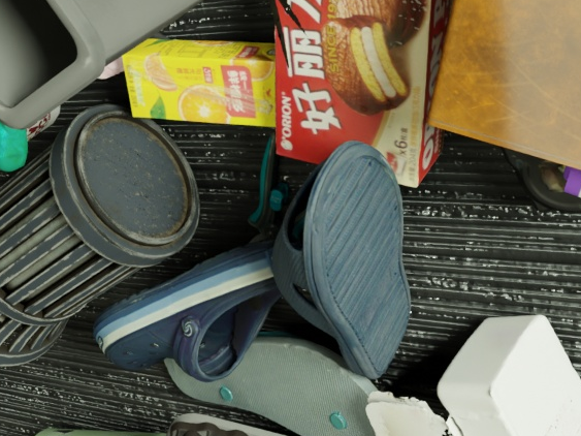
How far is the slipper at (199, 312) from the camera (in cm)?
80.8
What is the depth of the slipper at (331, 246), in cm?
69.6
